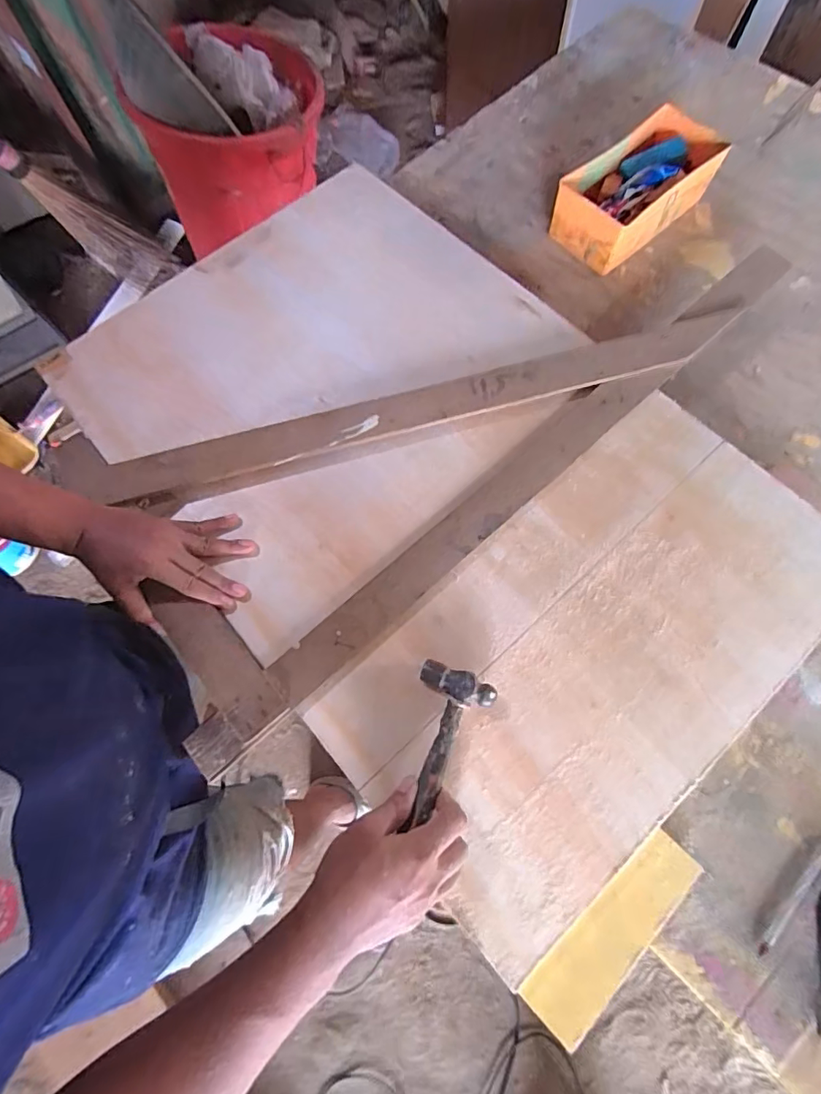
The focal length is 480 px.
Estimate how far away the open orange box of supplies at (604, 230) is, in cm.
71.9
